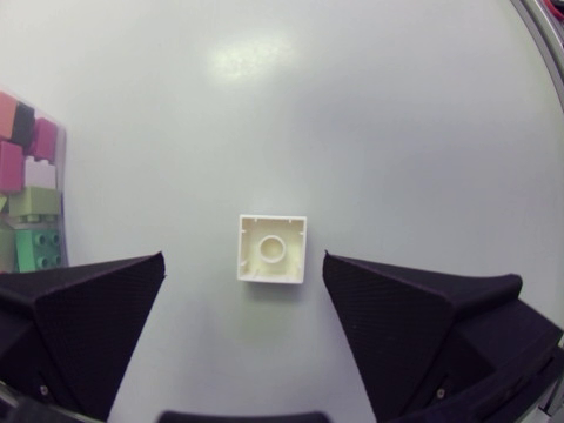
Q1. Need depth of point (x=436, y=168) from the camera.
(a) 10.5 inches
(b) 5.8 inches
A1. (b) 5.8 inches

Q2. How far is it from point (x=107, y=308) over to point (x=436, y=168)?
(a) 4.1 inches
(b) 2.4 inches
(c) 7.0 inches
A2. (c) 7.0 inches

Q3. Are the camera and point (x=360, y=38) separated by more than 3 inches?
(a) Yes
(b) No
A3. (a) Yes

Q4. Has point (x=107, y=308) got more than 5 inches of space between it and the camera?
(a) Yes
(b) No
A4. (b) No

